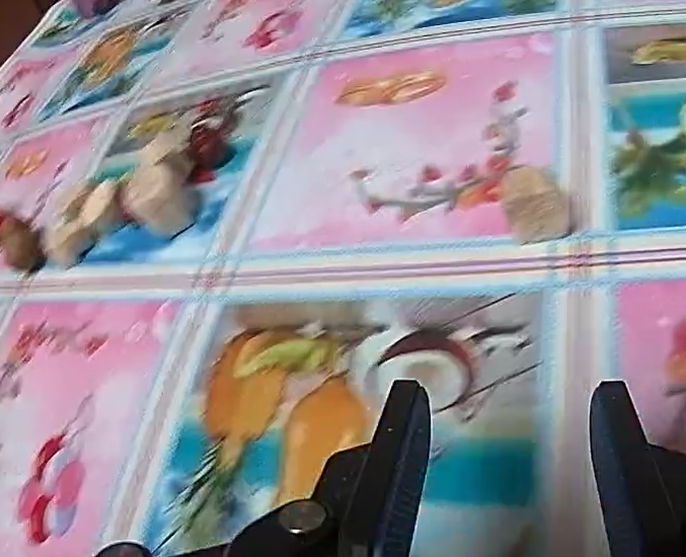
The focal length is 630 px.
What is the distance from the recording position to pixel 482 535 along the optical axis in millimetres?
149

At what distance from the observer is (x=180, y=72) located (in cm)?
39.3

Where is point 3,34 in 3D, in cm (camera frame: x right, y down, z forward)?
(-100.7, -63.7, 148.7)

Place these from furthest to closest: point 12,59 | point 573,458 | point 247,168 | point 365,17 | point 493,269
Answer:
point 12,59
point 365,17
point 247,168
point 493,269
point 573,458

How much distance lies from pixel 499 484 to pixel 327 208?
13.5cm

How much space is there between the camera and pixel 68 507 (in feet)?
0.69

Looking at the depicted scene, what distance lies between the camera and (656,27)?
0.25m

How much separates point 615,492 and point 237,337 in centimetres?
16.3

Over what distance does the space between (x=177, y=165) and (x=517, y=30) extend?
17.8 cm

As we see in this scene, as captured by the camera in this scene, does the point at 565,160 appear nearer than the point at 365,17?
Yes

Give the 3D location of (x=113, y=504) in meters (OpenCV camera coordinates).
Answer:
(-0.085, 0.079, 0.203)

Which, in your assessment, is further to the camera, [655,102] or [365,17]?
[365,17]

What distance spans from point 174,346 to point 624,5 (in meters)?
0.26

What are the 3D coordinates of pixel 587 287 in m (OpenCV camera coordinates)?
(0.075, 0.003, 0.182)

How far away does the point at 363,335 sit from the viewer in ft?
0.68

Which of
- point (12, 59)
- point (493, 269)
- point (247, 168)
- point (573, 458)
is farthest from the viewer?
point (12, 59)

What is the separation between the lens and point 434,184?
0.24 metres

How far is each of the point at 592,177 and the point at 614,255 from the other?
0.124 feet

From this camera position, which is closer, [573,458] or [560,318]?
[573,458]

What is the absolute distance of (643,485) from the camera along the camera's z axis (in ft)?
0.26

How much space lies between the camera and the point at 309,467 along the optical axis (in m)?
0.18

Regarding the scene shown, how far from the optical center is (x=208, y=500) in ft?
0.62

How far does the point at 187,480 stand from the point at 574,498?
122 mm
